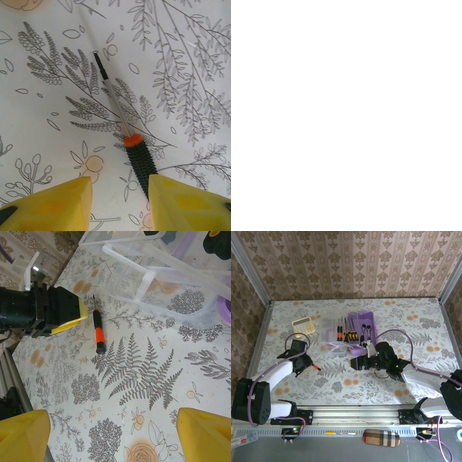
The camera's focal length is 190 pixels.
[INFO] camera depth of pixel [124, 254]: 0.173 metres
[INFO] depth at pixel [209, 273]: 0.127 metres
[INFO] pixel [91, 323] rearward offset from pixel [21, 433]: 0.296 metres
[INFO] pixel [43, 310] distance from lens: 0.266 metres
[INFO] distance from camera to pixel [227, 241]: 0.133 metres
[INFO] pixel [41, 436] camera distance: 0.084 metres
